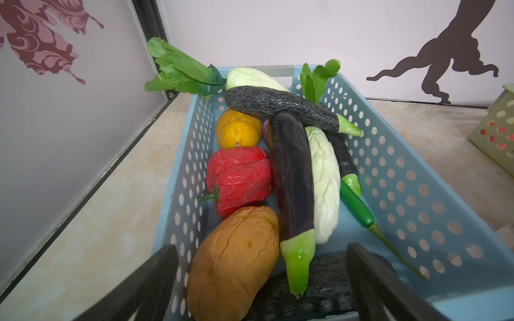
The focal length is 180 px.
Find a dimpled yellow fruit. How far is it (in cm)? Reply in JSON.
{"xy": [238, 126], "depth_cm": 22.6}
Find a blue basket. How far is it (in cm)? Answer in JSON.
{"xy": [429, 223], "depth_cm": 14.5}
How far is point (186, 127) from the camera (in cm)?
18.1
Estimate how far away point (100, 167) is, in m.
0.300
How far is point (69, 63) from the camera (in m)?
0.245
